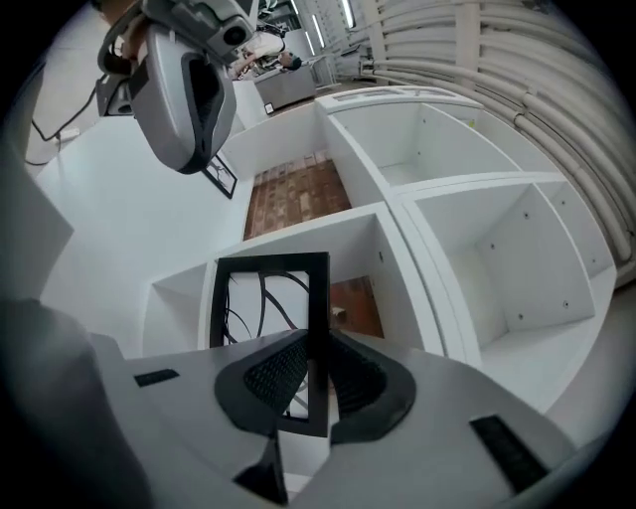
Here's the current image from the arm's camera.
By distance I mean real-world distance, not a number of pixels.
Point [434, 305] and point [219, 290] are 19.9 cm apart.
Comparing how far point [434, 305] and point [236, 151] are from the camera, the nearer is point [434, 305].
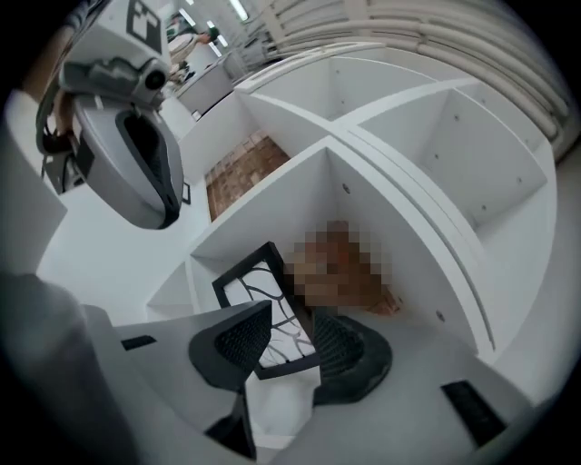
Point [384, 238] and point [393, 211] are 5.8 cm apart.
Comparing how far point [211, 175] and point [293, 133] are from the camera, the nearer is point [293, 133].
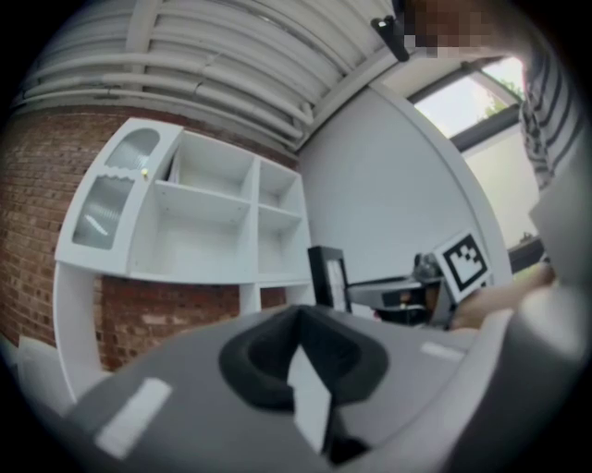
Point [357, 137] and point [195, 184] are 122.5 cm apart.
Comparing how far point [357, 137] and point [175, 191] are from the camera, the nearer is point [175, 191].
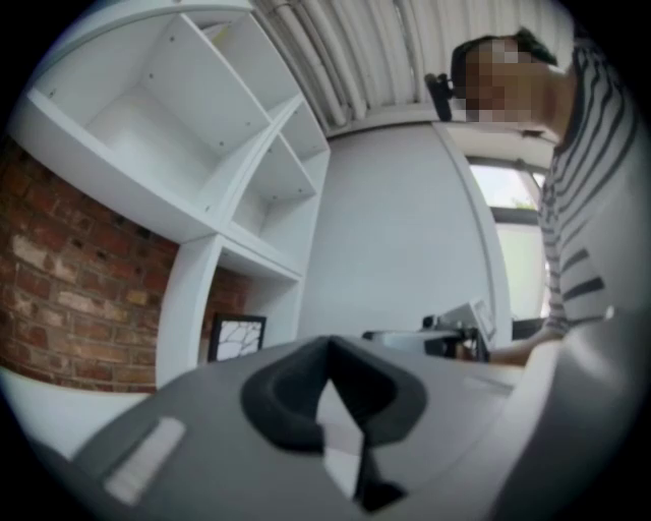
Point [459, 279] and point [374, 210] are 58.9 cm apart.
Comparing how far point [459, 279] and point [374, 210] are from the camera, the nearer is point [459, 279].
